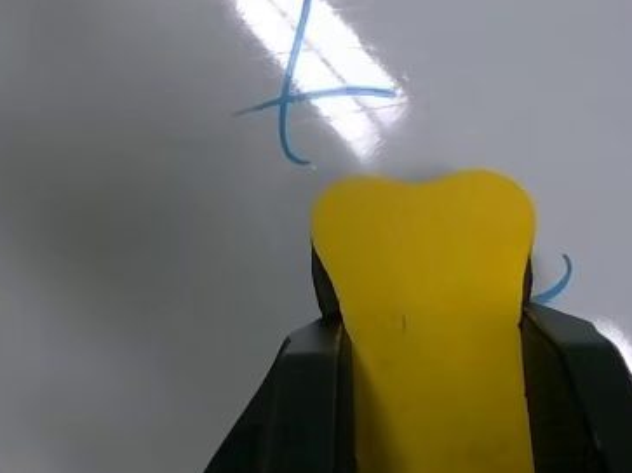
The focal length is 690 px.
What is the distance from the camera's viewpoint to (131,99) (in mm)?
143

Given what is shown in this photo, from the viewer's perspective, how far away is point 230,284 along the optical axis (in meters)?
0.14

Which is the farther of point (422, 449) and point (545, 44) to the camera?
point (545, 44)

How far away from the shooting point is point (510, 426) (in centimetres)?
8.6

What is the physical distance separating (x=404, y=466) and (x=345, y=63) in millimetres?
84

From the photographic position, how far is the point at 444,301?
94 millimetres

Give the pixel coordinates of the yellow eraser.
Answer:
[432,378]

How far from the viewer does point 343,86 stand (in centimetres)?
13.9

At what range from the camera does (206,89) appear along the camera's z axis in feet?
0.47

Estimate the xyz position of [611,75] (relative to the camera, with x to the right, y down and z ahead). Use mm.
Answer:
(58, -32, 132)

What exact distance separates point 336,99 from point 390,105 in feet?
0.04

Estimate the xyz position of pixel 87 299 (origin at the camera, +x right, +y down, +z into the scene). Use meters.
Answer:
(-0.045, 0.013, 0.139)

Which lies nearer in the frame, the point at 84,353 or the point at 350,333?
the point at 350,333

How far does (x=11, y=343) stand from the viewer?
0.14m

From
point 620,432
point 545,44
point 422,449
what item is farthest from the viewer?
point 545,44

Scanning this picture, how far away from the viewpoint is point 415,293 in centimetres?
9.4

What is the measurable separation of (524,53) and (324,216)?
0.205 feet

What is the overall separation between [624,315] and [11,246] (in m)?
0.12
